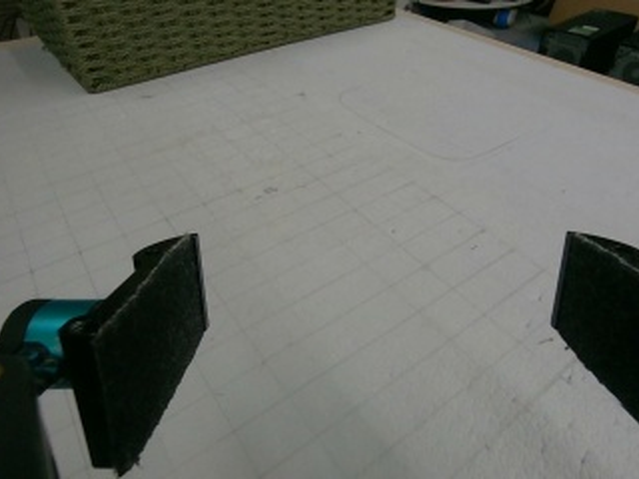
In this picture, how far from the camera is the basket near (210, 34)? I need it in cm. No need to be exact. 42
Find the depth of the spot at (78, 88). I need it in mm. 400
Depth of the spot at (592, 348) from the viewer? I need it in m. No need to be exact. 0.09
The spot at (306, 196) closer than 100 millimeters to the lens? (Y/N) N
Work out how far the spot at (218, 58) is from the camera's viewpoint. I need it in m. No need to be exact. 0.44
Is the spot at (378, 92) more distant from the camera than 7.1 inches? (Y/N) Y
